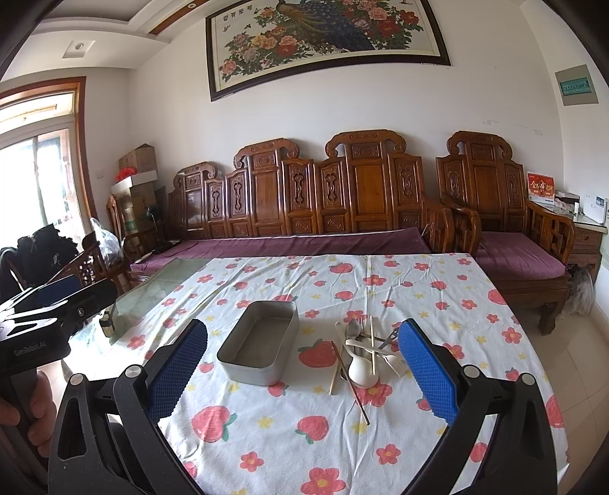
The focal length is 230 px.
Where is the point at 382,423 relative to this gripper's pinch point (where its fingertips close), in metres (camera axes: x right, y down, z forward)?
(0.122, 0.220, 0.151)

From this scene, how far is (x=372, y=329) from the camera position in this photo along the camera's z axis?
479 millimetres

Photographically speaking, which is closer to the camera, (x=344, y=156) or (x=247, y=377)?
(x=247, y=377)

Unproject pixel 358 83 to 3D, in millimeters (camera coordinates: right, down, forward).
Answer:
(367, -1151, 1220)

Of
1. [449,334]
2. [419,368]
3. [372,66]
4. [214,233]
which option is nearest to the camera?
[419,368]

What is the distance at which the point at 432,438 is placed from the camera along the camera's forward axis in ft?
0.748

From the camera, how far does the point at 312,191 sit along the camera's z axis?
1509 mm

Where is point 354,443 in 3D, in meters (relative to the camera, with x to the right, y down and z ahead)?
(0.075, 0.273, 0.257)

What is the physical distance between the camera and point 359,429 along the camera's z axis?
27.9 centimetres

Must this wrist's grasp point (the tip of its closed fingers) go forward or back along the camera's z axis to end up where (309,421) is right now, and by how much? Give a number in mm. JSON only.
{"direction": "forward", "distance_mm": 177}

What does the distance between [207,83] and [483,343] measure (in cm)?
232.6

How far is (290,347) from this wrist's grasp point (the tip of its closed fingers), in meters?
0.369

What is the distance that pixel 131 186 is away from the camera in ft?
5.193

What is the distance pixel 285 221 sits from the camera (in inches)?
63.12

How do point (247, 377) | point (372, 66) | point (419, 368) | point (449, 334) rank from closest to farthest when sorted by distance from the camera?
point (419, 368)
point (247, 377)
point (449, 334)
point (372, 66)

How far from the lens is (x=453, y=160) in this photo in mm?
1173

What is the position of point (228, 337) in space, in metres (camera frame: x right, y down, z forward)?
(-0.154, 0.168, 0.451)

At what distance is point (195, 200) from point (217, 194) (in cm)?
26.1

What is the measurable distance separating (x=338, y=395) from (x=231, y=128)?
1.856 m

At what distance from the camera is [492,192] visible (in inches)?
43.76

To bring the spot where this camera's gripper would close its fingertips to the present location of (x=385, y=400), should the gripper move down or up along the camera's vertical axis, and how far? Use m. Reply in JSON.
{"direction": "down", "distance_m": 0.201}

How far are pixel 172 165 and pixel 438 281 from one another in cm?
226.2

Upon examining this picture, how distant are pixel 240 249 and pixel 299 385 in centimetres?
117.1

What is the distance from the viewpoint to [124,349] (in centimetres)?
48.6

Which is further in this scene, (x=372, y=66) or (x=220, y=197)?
(x=220, y=197)

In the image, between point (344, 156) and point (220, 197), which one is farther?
point (220, 197)

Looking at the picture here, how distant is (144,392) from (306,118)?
1686 mm
